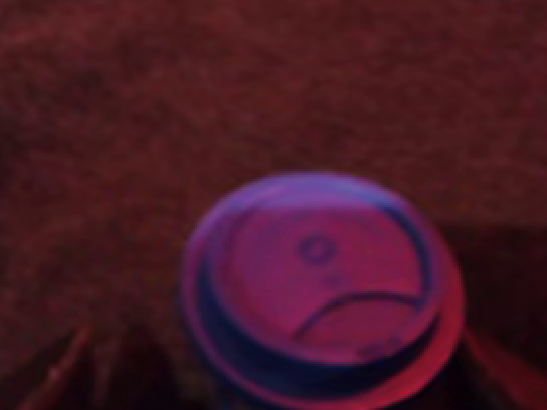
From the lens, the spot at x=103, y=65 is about 19.3 centimetres away.
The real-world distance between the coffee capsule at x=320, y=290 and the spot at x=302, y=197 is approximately 1.5 centimetres.
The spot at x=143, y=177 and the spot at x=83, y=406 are 6.2 centimetres apart.
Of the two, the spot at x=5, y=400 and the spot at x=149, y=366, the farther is the spot at x=149, y=366.
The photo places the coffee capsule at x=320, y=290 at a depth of 11.2 centimetres.
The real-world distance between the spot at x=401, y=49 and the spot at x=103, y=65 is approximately 6.6 centimetres.
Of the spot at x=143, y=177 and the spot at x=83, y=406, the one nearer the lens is the spot at x=83, y=406.
